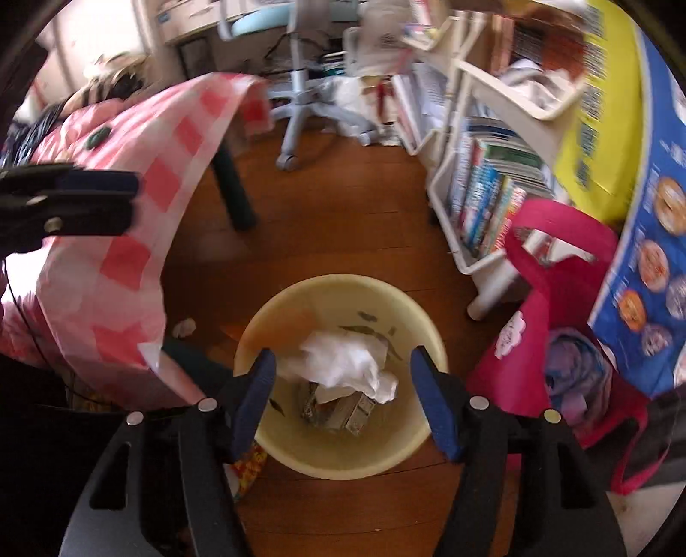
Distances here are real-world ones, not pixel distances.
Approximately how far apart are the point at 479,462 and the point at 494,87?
1.580 feet

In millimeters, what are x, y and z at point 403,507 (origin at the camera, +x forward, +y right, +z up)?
(366, 117, -420)

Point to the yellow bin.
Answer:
(343, 459)

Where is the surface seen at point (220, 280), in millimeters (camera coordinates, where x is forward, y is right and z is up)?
(593, -297, 17)

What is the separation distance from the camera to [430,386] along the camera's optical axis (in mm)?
90

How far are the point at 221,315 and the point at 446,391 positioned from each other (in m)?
0.56

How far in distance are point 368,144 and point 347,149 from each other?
8.9 centimetres

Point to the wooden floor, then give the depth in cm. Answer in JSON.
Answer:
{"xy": [343, 223], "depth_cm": 67.3}

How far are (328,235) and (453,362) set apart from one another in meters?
0.42

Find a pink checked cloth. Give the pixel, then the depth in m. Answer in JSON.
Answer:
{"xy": [160, 187], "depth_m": 0.228}

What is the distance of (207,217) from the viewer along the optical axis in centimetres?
70.6

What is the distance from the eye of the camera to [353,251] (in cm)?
62.8

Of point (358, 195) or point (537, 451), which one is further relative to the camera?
point (358, 195)

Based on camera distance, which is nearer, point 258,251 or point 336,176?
point 258,251

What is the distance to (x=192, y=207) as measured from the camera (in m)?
0.73

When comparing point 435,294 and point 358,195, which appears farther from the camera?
point 358,195

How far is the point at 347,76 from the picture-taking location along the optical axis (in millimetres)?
733

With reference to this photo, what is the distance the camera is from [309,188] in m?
0.75

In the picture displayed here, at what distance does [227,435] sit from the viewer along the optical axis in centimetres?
6.3

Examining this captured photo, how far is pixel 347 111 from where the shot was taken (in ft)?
2.57
